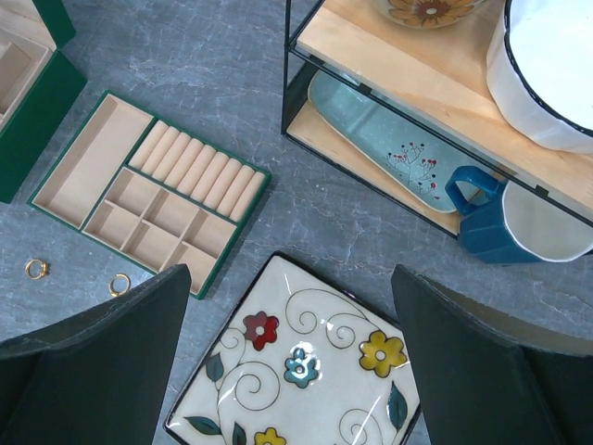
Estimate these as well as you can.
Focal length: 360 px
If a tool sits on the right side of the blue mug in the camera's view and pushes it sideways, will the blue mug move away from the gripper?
No.

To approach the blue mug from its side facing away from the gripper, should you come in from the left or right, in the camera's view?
Right.

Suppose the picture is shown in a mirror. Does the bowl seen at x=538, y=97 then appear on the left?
Yes.

